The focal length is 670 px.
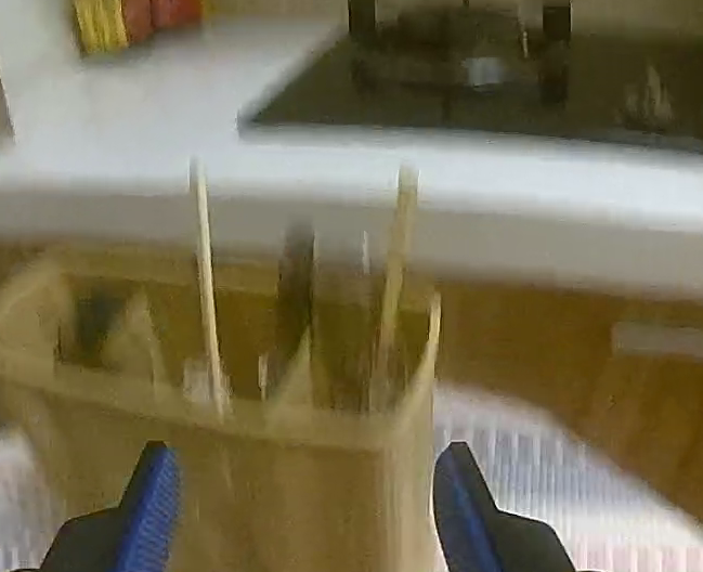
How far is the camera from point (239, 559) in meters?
0.269

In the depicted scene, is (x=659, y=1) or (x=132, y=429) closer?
(x=132, y=429)

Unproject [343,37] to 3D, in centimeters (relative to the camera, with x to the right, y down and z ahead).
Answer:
(-0.6, -28.6, 73.3)

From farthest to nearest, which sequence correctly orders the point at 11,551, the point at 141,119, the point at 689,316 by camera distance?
the point at 141,119
the point at 689,316
the point at 11,551

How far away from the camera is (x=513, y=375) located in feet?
1.545

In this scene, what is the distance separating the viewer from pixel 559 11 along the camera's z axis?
1.982 ft

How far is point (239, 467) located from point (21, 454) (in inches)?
9.73

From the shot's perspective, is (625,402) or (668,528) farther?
(625,402)

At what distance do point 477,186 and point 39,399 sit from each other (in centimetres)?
27.6

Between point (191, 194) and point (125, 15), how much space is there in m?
0.427

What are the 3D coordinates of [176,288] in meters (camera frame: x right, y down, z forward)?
(-0.076, 0.001, 0.283)

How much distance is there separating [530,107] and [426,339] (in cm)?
32.5

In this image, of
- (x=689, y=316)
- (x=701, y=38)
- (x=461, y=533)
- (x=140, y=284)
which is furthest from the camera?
(x=701, y=38)

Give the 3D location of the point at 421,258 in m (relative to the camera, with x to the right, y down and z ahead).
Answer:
(0.044, -0.017, 0.414)

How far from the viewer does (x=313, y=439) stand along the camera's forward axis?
201mm

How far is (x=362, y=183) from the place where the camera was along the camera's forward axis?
1.346ft

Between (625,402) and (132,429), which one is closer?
(132,429)

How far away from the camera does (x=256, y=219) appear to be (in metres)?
0.429

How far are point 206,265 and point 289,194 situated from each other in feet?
0.504

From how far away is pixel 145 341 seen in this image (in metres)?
0.298

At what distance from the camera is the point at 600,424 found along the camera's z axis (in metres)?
0.478

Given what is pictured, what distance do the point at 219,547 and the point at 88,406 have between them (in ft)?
0.290

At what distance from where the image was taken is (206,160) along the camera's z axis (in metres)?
0.460
